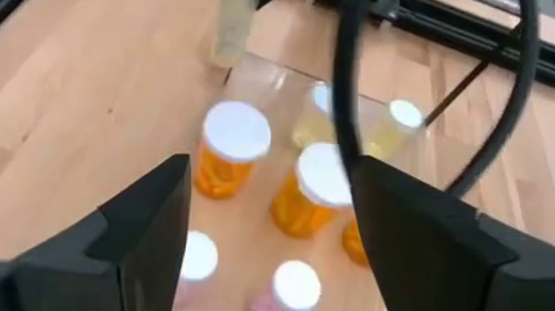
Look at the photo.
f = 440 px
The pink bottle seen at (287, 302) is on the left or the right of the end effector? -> Right, as far as I can tell.
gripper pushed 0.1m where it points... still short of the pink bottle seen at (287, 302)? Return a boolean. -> False
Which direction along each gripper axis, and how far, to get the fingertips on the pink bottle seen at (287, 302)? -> Go 0.021m to the right, 0.121m down and 0.082m forward.
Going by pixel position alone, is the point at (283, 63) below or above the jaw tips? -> In the photo, the point at (283, 63) is above the jaw tips.
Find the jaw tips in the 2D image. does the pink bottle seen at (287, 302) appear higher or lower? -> In the 2D image, the pink bottle seen at (287, 302) appears lower than the jaw tips.
